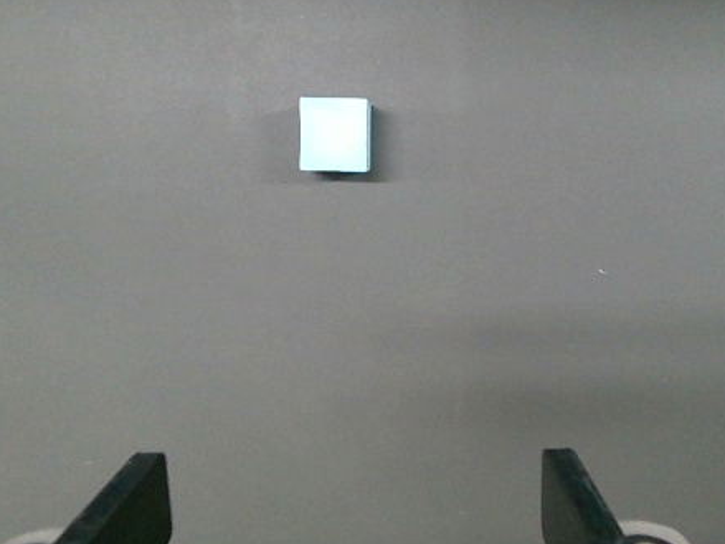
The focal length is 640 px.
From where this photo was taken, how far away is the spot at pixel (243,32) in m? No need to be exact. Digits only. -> 0.59
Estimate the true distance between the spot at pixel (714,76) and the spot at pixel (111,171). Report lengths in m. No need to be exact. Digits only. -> 0.58
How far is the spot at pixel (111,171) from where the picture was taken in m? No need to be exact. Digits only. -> 0.62
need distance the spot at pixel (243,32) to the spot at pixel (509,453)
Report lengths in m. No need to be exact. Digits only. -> 0.49
